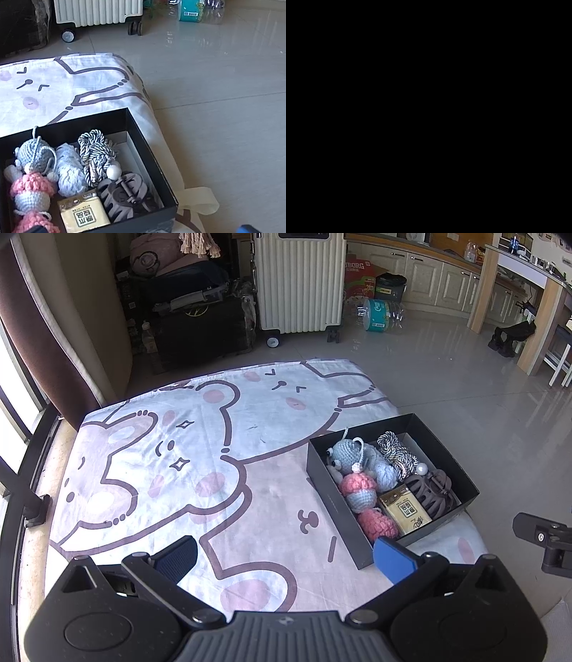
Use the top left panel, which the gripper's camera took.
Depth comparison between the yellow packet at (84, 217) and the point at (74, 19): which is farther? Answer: The point at (74, 19).
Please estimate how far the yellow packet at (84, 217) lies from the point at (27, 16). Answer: About 87.4 cm.
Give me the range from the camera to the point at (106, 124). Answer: About 42.8 cm.
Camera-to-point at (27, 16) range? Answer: About 96.3 cm.
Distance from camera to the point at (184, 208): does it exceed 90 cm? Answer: Nope.
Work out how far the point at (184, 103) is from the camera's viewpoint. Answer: About 83.1 cm.
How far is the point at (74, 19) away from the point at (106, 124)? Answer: About 79.1 cm.
